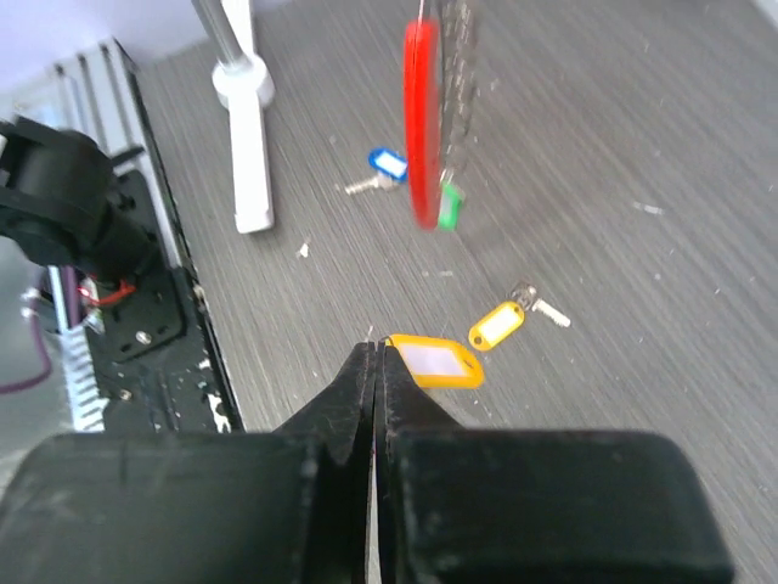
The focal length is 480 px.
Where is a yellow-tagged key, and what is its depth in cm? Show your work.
Pixel: (490, 331)
Edges: (473, 344), (520, 307)
Span in the image = √((520 − 473)² + (344 − 307)²) = 60 px
Physical span ≈ 4.7 cm
Distance = focal length × physical span / span in the image = 480 × 4.7 / 60 = 37.6 cm
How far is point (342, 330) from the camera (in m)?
0.394
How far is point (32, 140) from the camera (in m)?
0.318
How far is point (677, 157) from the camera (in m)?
0.402
